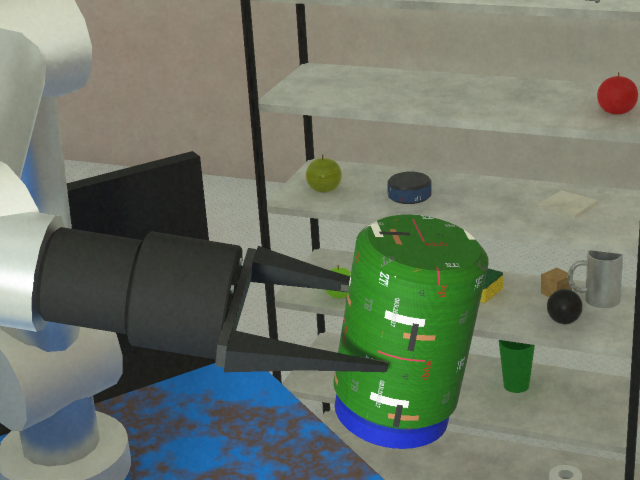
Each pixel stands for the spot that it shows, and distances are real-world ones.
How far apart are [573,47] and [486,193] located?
1.320 metres

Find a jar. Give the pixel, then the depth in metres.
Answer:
[408,328], 0.725 metres

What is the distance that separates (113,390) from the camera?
57.06 inches

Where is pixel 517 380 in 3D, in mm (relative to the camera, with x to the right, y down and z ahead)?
(399, 284, 2549)

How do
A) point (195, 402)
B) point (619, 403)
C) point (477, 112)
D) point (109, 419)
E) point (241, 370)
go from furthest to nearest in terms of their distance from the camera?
point (619, 403) > point (477, 112) > point (195, 402) > point (109, 419) > point (241, 370)

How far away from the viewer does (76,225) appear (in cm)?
135.0

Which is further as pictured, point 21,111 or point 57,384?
point 57,384

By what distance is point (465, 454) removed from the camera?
2739mm

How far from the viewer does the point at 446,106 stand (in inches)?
89.86

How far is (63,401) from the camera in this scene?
112.9 cm

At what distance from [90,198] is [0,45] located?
417 millimetres

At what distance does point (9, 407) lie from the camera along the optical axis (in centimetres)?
112.5

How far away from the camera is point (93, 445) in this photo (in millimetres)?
1183

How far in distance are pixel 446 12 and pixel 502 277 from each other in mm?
1406

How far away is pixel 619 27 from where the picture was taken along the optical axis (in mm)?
3535

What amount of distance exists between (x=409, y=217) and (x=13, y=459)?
0.577 metres

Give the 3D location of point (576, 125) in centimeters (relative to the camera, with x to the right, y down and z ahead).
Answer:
(43.9, -19.6, 216.2)

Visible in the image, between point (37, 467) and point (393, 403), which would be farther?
point (37, 467)
